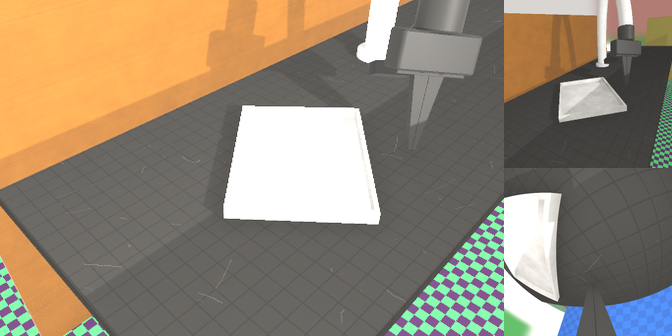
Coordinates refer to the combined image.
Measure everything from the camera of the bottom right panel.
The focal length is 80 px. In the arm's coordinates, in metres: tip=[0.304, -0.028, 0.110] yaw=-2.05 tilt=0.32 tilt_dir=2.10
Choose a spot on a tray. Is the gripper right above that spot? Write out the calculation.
Tray: at (531, 240)
Spot straight below the gripper: (593, 280)
Offset right in the picture ≈ -0.106 m
Offset up in the picture ≈ 0.072 m
Picture right, in the arm's axes = (cos(yaw), sin(yaw)) = (cos(-2.05), sin(-2.05)) = (-0.461, -0.887)
Picture up, in the arm's axes = (-sin(yaw), cos(yaw)) = (0.887, -0.461)
Move = offset right * picture right + offset up * picture up = -0.106 * (-0.461, -0.887) + 0.072 * (0.887, -0.461) = (0.113, 0.061) m
Goal = tip + move = (0.304, -0.028) + (0.113, 0.061) = (0.417, 0.033) m
Distance to move = sqrt(0.113^2 + 0.061^2) = 0.128 m
Lined up (within 0.02 m)? 0.128 >= 0.02, so no
